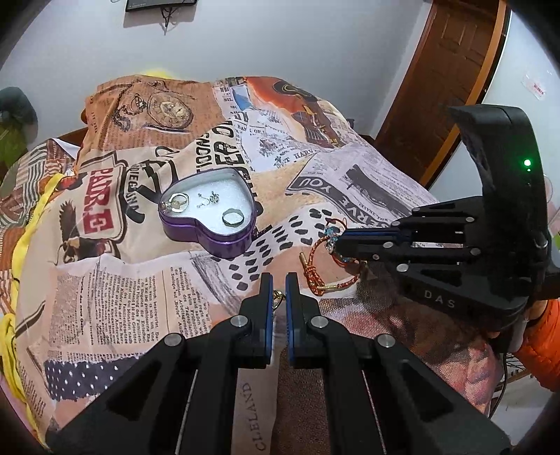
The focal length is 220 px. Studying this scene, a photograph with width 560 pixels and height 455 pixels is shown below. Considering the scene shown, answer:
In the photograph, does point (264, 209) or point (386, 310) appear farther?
point (264, 209)

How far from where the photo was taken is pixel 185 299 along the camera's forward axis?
15.4 cm

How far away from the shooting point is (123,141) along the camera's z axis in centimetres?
33.4

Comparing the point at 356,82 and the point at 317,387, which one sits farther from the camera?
the point at 356,82

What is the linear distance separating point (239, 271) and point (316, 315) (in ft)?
0.394

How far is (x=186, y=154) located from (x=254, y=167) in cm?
10.1

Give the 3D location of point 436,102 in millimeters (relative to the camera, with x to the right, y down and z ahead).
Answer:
(1334, -1051, 1252)

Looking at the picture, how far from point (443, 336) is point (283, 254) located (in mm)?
147

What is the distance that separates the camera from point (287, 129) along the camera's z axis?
0.430m

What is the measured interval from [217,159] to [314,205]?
0.163 meters

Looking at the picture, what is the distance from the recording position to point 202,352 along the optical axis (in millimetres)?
65

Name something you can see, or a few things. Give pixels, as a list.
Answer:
- small gold ring (278, 296)

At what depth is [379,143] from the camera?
1.972 meters

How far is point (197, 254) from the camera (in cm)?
19.4

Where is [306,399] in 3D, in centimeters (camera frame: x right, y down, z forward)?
(1.4, 9.7, 9.0)

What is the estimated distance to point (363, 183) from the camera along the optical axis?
29.6 cm

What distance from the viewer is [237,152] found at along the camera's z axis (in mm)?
313
